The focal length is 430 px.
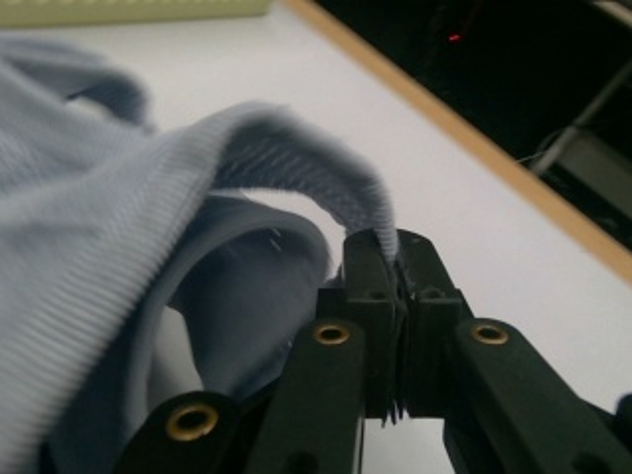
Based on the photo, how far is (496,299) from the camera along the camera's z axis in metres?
0.262

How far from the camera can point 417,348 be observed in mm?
79

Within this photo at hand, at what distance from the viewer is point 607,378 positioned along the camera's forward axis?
24.6 centimetres

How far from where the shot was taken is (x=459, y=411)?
72 mm

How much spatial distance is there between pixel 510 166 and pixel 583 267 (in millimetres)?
153

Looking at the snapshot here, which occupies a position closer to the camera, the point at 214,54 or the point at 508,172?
the point at 214,54

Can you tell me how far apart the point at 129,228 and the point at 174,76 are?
0.254 meters

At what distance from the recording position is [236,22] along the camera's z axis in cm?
39.7

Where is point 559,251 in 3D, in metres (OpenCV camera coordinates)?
(0.191, 0.012, 0.322)

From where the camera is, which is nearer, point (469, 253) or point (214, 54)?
point (469, 253)

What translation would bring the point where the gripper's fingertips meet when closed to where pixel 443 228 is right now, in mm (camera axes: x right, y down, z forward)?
(72, -13, 181)

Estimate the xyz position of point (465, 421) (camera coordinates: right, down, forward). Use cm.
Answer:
(2.5, 3.0, 6.9)

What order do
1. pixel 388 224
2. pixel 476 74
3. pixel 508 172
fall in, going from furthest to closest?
pixel 476 74 > pixel 508 172 > pixel 388 224

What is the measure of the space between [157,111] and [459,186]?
0.740 feet

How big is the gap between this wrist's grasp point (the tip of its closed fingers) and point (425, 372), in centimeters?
3.7

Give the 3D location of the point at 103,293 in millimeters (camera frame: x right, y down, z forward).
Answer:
(-40, 11, 84)

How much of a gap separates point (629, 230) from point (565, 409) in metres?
2.136

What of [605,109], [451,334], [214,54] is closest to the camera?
[451,334]

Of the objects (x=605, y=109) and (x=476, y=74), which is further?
(x=476, y=74)

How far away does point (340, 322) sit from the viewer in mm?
72

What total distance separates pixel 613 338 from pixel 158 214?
30.3 cm

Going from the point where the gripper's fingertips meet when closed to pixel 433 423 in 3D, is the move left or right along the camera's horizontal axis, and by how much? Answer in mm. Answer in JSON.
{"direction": "right", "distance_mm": 37}

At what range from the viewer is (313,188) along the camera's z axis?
138 millimetres

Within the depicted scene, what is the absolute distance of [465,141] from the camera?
1.437 ft

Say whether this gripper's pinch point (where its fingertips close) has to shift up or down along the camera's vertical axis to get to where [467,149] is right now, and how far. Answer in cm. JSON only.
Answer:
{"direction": "up", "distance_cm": 9.6}

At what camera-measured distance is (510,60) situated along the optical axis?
63.52 inches

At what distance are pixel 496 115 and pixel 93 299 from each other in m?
1.883
